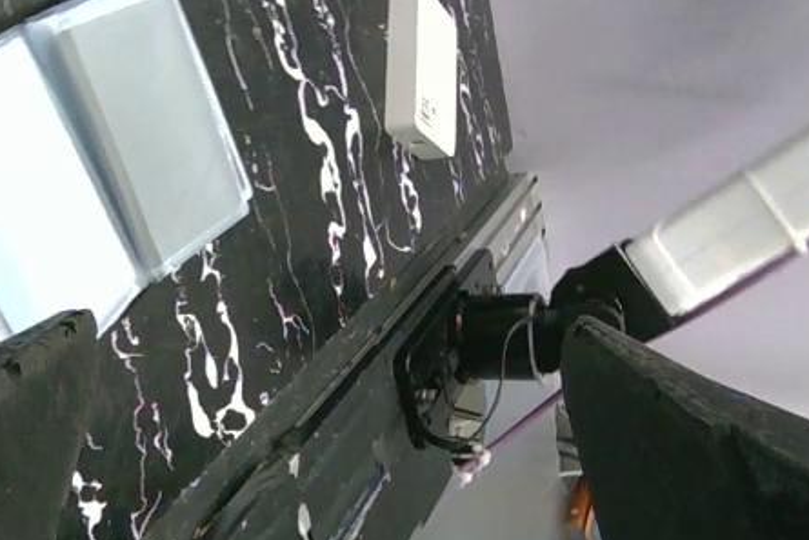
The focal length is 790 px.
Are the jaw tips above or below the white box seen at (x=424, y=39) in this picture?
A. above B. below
B. below
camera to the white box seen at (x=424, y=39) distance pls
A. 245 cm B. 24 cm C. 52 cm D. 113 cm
C. 52 cm
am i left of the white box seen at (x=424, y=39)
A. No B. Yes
B. Yes
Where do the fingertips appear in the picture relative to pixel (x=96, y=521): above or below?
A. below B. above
B. above
